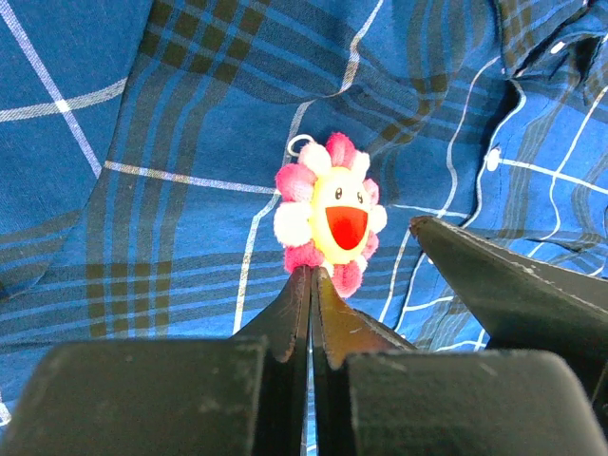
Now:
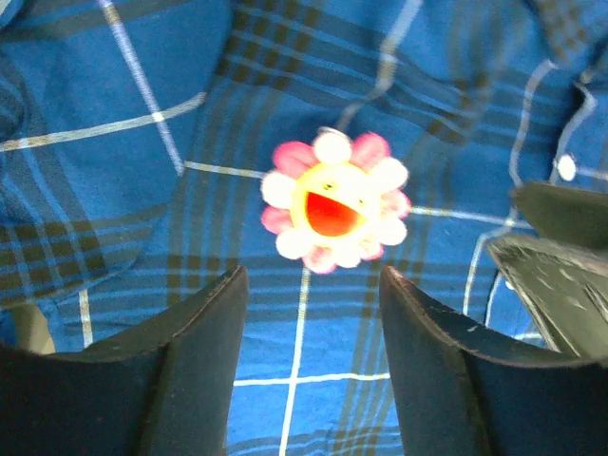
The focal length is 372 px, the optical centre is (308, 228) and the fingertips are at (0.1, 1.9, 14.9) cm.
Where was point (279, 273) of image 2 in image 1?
[217, 270]
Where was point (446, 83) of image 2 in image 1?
[405, 82]
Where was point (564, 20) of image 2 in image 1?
[519, 22]
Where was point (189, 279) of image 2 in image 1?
[114, 287]
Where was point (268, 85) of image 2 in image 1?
[210, 74]
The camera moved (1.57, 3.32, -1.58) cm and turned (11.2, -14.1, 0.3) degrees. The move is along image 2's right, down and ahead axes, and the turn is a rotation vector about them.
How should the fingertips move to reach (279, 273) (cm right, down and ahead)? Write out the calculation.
Same point in image 1: (217, 270)
Lens distortion: small
With the camera's turn undone = (217, 270) rotated by (-11.2, 14.1, -0.3) degrees = (309, 344)
Disparity in y = 344 − 273 = 71 px
Pixels from centre = 344 − 228 = 116 px
Depth = (focal length × move down − pixels from centre × move ahead) ÷ disparity = (372 × 3.32 − 116 × (-1.58)) ÷ 71 = (1235.04 − (-183.28)) ÷ 71 = 1418.32 ÷ 71 = 20.0 cm
Right of the camera = (x − centre x) × depth ÷ focal length = (279 − 308) × 20.0 ÷ 372 = -1.6 cm
Down from the camera = (y − centre y) × depth ÷ focal length = (273 − 228) × 20.0 ÷ 372 = 2.4 cm
Offset = (right, down, depth) − fingertips = (-1.6, 2.4, 20.0) − (0.1, 1.9, 14.9) = (-1.7, 0.5, 5.1) cm
Is that point where the fingertips would close? no
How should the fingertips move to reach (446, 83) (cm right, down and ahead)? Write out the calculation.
Same point in image 1: (405, 82)
Lens distortion: small
With the camera's turn undone = (405, 82) rotated by (-11.2, 14.1, -0.3) degrees = (502, 150)
Disparity in y = 150 − 83 = 67 px
Pixels from centre = 150 − 228 = -78 px
Depth = (focal length × move down − pixels from centre × move ahead) ÷ disparity = (372 × 3.32 − (-78) × (-1.58)) ÷ 67 = (1235.04 − 123.24) ÷ 67 = 1111.8 ÷ 67 = 16.6 cm
Right of the camera = (x − centre x) × depth ÷ focal length = (446 − 308) × 16.6 ÷ 372 = 6.2 cm
Down from the camera = (y − centre y) × depth ÷ focal length = (83 − 228) × 16.6 ÷ 372 = -6.5 cm
Offset = (right, down, depth) − fingertips = (6.2, -6.5, 16.6) − (0.1, 1.9, 14.9) = (6.1, -8.4, 1.7) cm
Is that point where the fingertips would close? no
